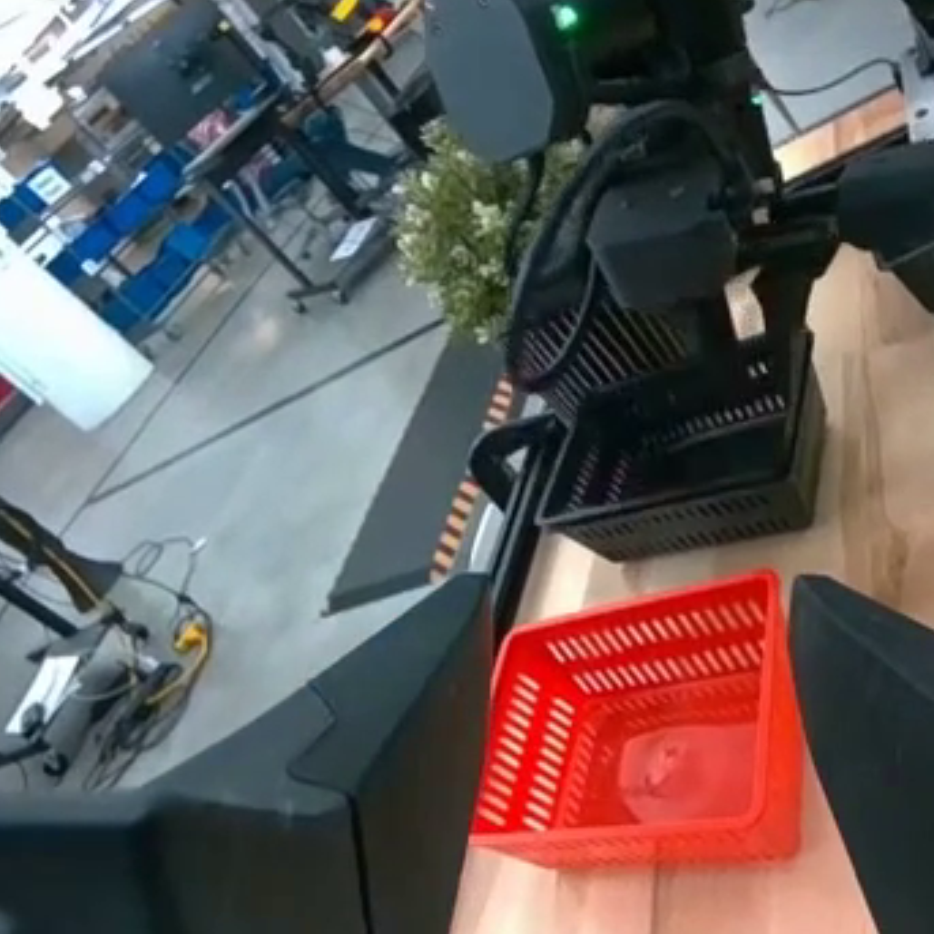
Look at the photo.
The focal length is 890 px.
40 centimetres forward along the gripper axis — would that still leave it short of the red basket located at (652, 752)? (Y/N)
N.
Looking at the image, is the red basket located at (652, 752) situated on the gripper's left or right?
Easy: right.
